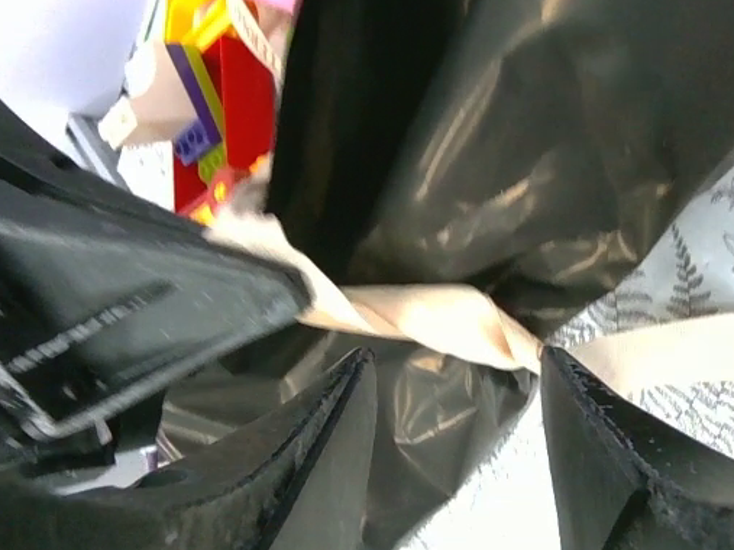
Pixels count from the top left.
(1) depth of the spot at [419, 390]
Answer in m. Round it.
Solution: 0.23 metres.
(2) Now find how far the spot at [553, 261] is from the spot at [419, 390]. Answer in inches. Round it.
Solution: 3 inches.
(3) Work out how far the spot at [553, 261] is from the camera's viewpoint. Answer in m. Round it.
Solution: 0.18 metres.
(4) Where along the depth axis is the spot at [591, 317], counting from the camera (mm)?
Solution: 241 millimetres.
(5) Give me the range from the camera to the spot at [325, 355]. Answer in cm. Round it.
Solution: 25 centimetres.
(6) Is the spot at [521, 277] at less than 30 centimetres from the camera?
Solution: Yes.
